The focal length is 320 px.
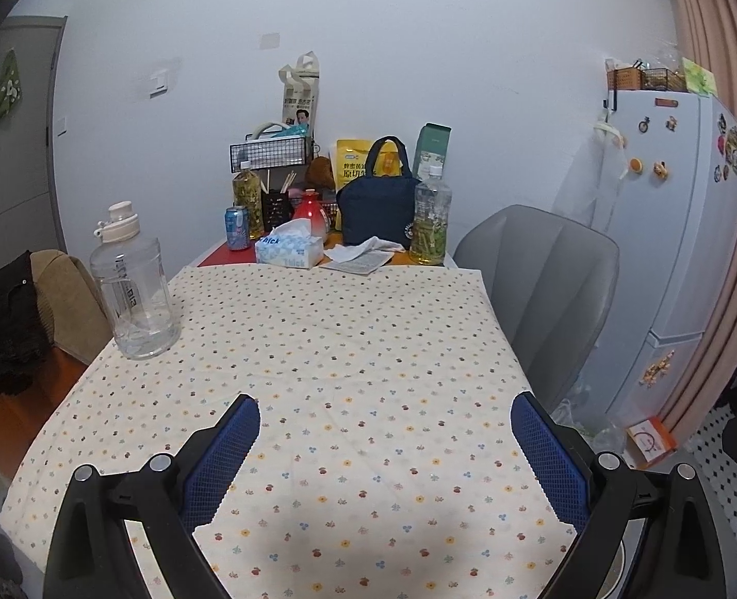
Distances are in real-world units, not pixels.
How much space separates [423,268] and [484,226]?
0.283m

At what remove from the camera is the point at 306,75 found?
834 mm

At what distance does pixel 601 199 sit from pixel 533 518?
1.229 metres

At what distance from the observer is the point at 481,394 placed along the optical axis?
0.366m

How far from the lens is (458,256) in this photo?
2.837 feet

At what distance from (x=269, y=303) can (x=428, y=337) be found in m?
0.282

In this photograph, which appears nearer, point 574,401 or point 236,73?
point 236,73

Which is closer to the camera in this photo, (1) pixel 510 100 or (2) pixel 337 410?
(2) pixel 337 410

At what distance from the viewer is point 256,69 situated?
84.2 centimetres

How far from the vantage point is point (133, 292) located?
0.359 m

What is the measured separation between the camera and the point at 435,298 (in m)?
0.586

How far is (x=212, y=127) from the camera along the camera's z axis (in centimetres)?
92.8

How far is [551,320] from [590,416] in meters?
0.610

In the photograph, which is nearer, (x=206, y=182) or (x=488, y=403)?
(x=488, y=403)

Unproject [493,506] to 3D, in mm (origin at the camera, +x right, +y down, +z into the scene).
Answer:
(114, 191, 231)

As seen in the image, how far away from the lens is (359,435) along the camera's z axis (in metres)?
0.313

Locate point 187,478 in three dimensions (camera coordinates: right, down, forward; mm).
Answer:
(-47, 45, 62)

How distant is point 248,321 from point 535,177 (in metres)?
1.108

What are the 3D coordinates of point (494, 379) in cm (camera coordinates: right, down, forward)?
(16.8, 10.7, 39.1)

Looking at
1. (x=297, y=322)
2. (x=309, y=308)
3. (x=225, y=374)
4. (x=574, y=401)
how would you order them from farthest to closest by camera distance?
(x=574, y=401) → (x=309, y=308) → (x=297, y=322) → (x=225, y=374)

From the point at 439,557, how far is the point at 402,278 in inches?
20.84

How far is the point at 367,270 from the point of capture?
2.221ft

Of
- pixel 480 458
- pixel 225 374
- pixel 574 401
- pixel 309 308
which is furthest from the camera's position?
pixel 574 401
